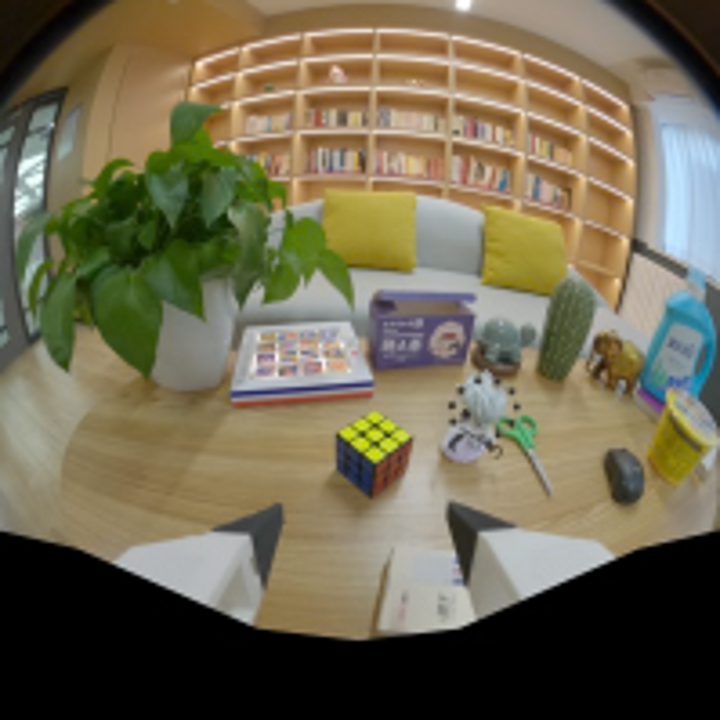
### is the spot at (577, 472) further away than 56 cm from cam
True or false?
False

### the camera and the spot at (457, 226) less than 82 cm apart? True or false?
False

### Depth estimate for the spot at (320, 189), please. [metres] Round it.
2.27 m

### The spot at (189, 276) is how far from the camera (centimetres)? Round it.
25 cm

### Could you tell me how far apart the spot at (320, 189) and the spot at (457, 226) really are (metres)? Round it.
1.52 m

